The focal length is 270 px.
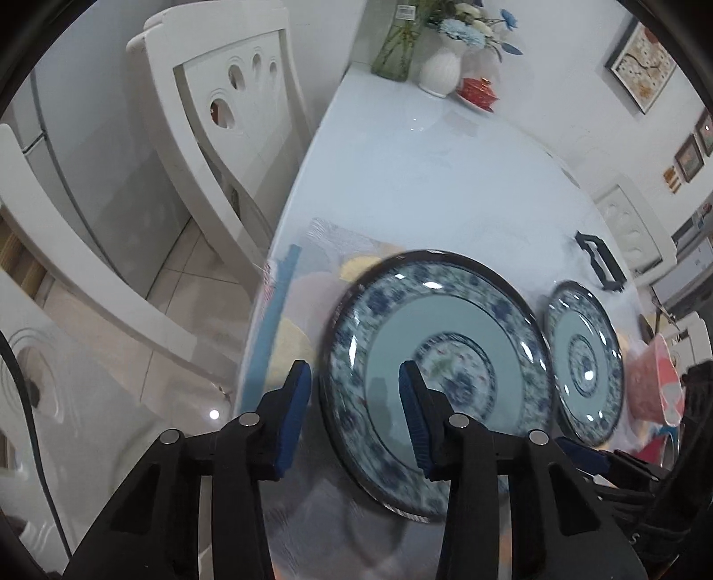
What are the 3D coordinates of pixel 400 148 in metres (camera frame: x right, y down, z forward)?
(0.060, -0.191, 0.309)

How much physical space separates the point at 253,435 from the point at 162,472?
31mm

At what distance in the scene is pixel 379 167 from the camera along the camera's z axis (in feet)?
0.895

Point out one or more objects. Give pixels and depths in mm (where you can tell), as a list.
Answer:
- table (423, 169): 296 mm
- pink bowl (653, 384)

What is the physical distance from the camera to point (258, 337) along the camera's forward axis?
147mm

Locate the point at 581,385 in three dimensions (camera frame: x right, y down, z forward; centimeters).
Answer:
(22.6, 8.6, 19.0)

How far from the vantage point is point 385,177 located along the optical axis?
0.871ft

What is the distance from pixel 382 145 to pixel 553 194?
394 mm

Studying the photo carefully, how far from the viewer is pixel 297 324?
153 mm

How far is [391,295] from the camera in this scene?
0.562 feet

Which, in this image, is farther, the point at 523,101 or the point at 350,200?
the point at 523,101

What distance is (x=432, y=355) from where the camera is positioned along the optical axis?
0.541 ft

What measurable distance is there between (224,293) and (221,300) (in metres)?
0.033

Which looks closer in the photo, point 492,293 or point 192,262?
point 492,293

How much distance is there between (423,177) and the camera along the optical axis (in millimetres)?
286

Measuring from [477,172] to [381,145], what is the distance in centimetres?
14.8

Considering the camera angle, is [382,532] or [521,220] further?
[521,220]

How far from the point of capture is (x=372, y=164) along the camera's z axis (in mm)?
273
